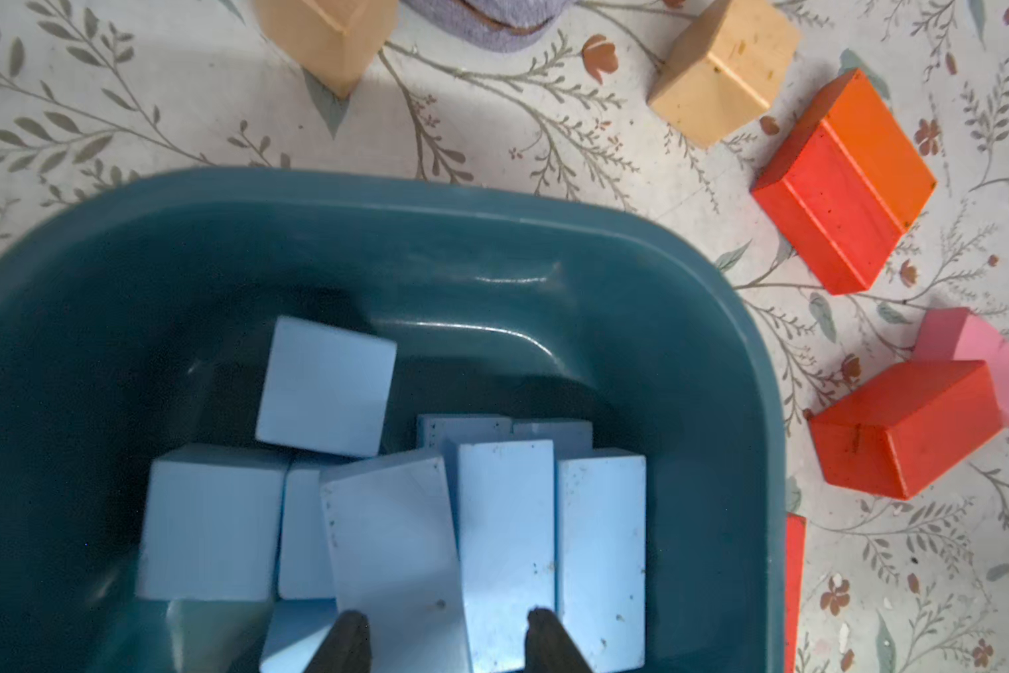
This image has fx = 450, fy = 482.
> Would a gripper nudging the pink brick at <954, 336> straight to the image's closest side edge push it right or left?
right
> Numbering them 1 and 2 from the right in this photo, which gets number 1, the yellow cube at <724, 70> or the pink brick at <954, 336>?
the pink brick
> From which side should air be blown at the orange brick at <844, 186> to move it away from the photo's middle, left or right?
left
